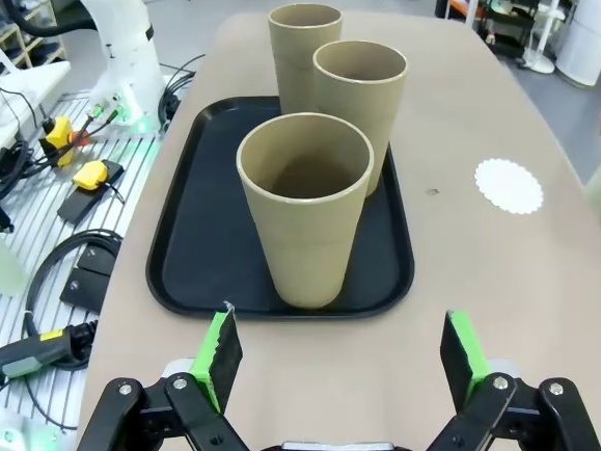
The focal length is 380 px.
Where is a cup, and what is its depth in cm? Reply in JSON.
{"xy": [305, 164], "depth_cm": 28.9}
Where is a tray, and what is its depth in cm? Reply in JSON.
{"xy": [207, 260], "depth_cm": 36.3}
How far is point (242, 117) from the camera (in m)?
0.51
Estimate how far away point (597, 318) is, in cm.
33.1
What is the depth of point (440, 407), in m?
0.28
